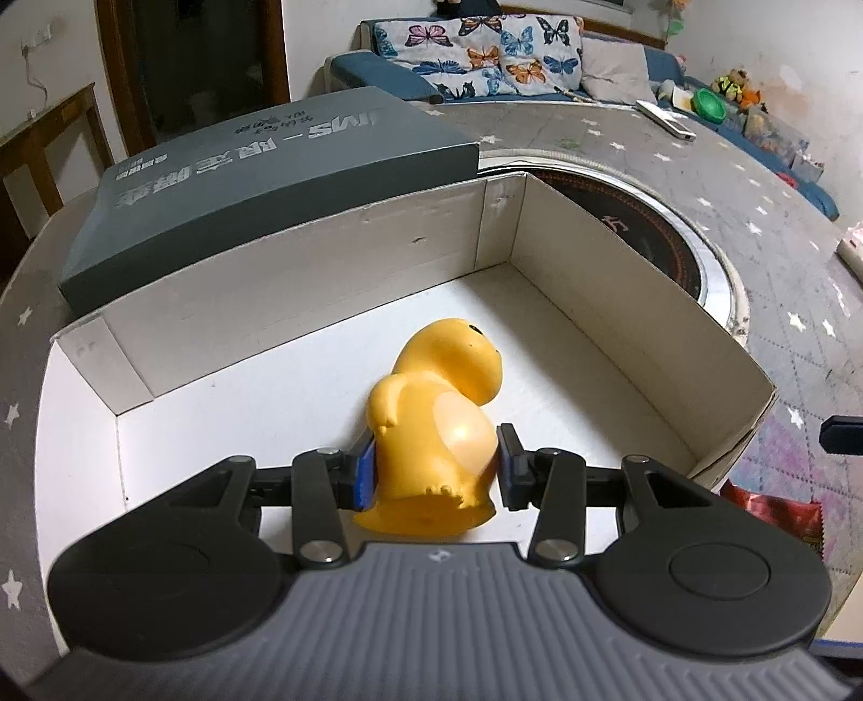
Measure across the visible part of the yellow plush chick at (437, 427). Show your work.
True size ~ 4.1 cm
Edge pixels: (368, 423), (494, 431)
Size in the image = sqrt((494 - 368)**2 + (431 - 423)**2) = 126 px
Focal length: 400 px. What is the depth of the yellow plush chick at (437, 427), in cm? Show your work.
Distance = focal length * true size / size in the image = 400 * 4.1 / 126 = 13.0 cm
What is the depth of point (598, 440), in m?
0.177
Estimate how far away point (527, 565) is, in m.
0.056
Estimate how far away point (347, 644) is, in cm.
4.0
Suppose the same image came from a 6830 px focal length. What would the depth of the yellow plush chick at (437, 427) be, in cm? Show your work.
Distance = focal length * true size / size in the image = 6830 * 4.1 / 126 = 222.2 cm
